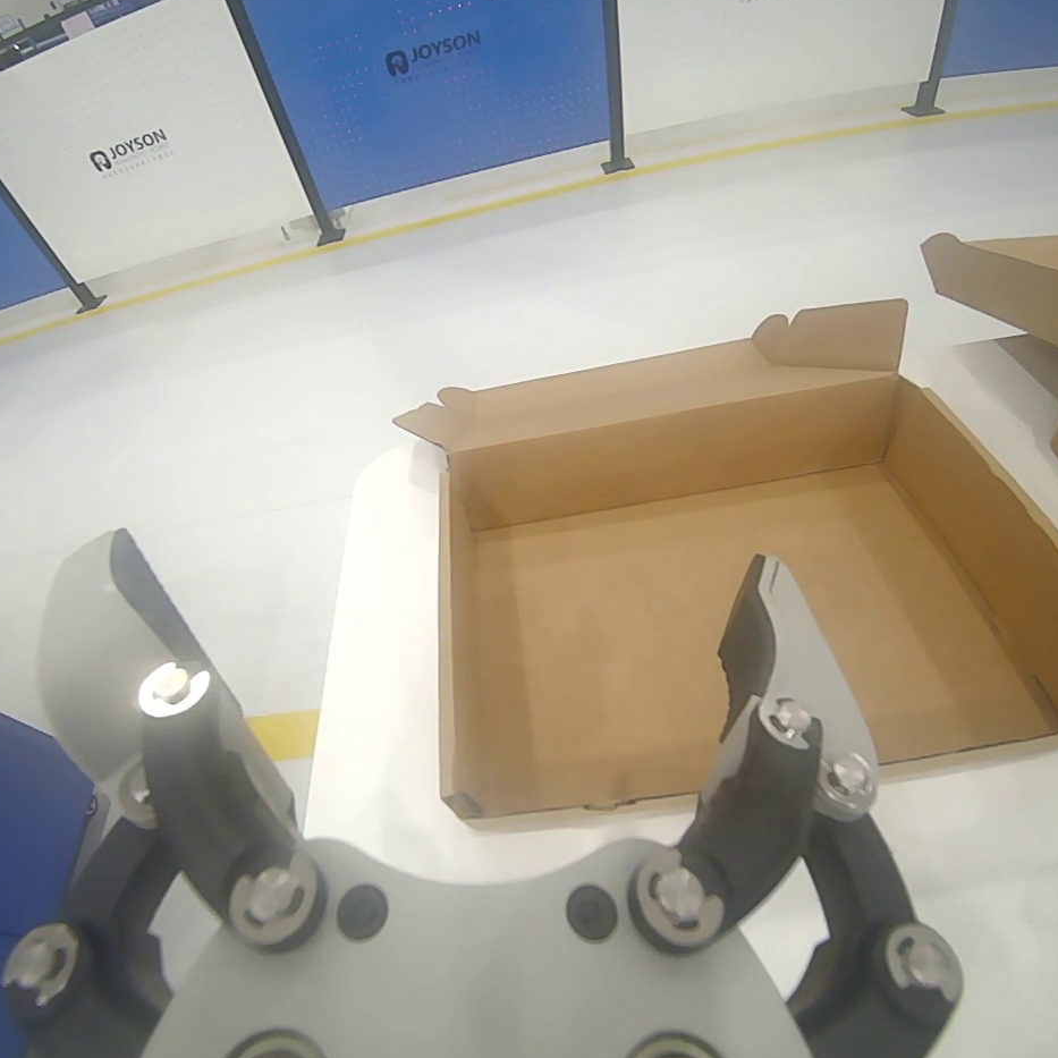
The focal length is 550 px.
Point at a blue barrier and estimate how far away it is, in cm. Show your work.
Location: (420, 60)
Opposite edges: (276, 87), (602, 6)
Size in pixels = sqrt((602 - 276)^2 + (87 - 6)^2) = 336 px
Actual size ≈ 144.9 cm
Depth = focal length * actual size / size in pixels = 550 * 144.9 / 336 = 237.2 cm
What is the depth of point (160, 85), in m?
2.242
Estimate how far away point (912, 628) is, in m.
0.303
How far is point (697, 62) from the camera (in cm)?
232.7
